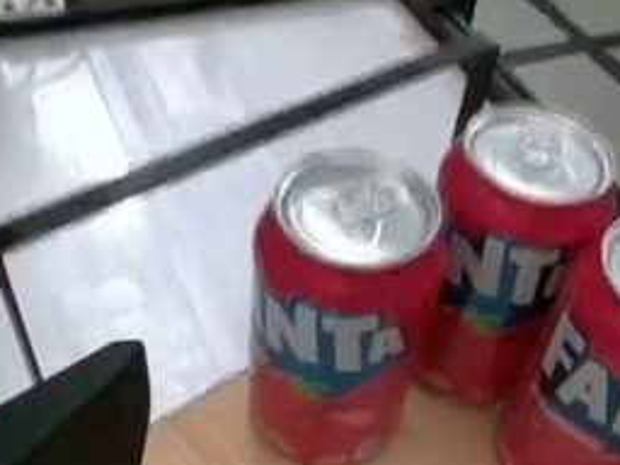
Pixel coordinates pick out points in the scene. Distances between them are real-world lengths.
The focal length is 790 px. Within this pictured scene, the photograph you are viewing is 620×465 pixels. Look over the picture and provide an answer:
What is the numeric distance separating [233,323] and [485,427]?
15.1 centimetres

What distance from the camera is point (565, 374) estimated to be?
25.8 centimetres

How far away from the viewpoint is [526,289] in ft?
0.929

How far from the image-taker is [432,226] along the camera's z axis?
252 millimetres

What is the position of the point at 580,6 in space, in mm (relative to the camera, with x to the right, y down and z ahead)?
(881, -737, 2583)

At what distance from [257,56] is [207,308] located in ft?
0.817

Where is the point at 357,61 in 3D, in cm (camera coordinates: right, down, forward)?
(3.7, -13.1, 61.4)

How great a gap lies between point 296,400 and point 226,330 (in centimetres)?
14.4

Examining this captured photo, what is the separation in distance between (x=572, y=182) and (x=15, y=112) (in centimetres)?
39.8

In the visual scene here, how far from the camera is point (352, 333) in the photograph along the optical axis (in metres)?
0.253

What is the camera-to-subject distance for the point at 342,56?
618 millimetres

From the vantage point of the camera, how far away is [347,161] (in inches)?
10.60

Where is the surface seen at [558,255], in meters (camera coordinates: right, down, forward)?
(0.086, 0.008, 0.271)

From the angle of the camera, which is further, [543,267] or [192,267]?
[192,267]

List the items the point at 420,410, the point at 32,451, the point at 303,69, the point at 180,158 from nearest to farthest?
the point at 32,451
the point at 180,158
the point at 420,410
the point at 303,69

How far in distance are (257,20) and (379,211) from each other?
42.8 cm

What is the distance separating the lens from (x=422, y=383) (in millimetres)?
351

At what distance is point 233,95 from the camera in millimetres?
571

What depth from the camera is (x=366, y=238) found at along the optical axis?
0.810 ft

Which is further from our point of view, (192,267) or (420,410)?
(192,267)

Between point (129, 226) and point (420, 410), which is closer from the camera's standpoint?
point (420, 410)

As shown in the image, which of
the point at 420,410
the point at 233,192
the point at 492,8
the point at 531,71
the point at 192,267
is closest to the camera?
the point at 420,410

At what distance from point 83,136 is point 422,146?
229 millimetres
